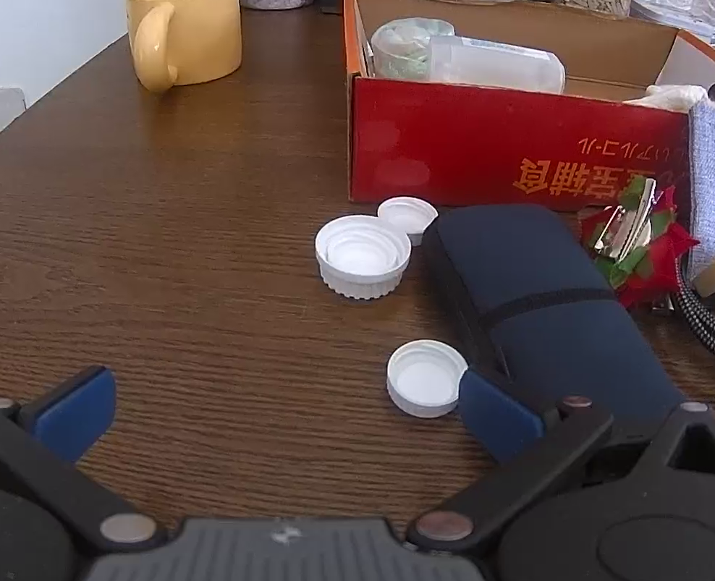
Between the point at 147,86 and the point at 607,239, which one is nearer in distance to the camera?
the point at 607,239

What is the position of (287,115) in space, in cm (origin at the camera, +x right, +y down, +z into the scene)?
(-4.8, -12.2, 36.2)

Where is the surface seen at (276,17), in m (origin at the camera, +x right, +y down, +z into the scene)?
(-0.088, -0.312, 0.558)

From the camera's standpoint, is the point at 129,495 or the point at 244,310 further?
the point at 244,310

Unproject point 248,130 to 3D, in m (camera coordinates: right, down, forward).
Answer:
(-0.072, -0.106, 0.343)

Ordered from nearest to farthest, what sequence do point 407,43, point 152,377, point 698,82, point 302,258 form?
point 152,377 → point 302,258 → point 407,43 → point 698,82

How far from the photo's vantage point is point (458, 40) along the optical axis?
0.985 ft

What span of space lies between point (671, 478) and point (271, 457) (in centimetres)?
13.6

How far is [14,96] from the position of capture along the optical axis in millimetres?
789

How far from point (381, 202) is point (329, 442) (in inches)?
5.63

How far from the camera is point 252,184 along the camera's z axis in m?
0.295

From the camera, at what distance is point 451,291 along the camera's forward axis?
21.6cm

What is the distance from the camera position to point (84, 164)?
0.307 m

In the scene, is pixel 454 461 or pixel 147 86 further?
pixel 147 86

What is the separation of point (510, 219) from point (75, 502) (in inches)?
8.43

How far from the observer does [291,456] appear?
17.8 cm

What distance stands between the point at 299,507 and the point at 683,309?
0.589 ft

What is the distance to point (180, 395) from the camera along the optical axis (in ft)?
0.630

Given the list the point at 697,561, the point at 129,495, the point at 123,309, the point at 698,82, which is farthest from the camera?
the point at 698,82

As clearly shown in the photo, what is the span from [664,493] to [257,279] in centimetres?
19.9

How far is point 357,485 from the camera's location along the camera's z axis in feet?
0.562

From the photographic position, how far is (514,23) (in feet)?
1.376
